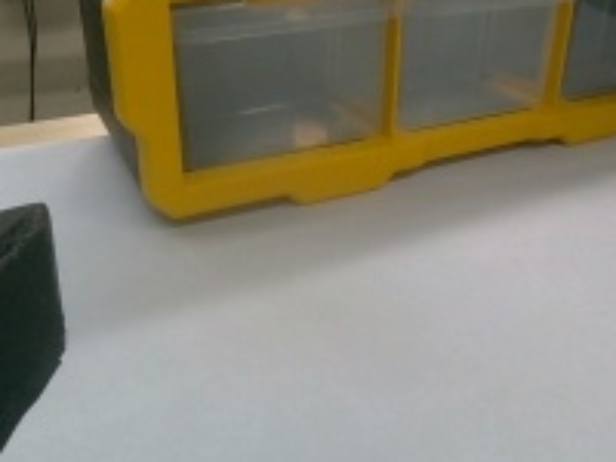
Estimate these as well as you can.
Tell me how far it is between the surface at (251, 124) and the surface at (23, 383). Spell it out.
Twenty-six centimetres
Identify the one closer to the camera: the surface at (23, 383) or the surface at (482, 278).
The surface at (23, 383)
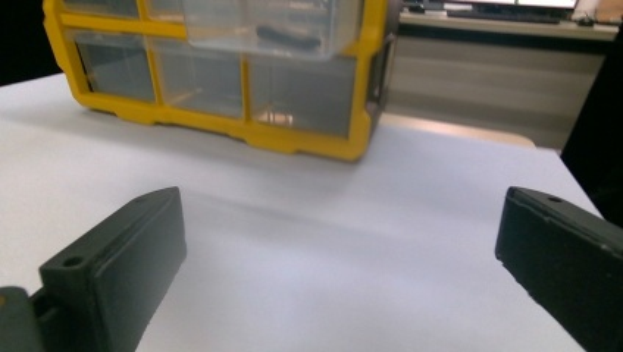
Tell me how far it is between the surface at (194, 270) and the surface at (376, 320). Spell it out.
Twelve centimetres
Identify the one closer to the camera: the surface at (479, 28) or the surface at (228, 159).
The surface at (228, 159)
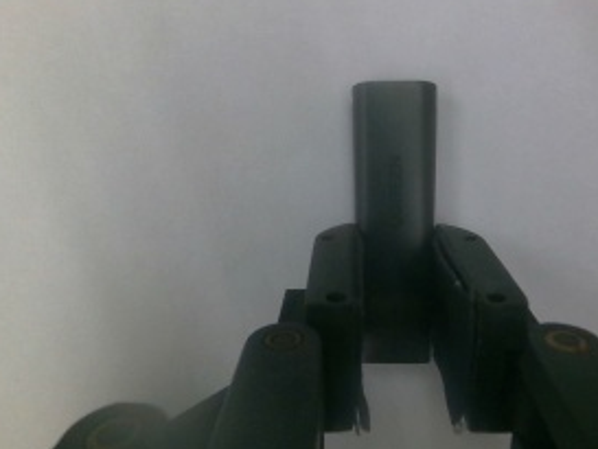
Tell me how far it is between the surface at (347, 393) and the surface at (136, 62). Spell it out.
Nine centimetres
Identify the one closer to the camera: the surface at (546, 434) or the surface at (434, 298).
The surface at (546, 434)
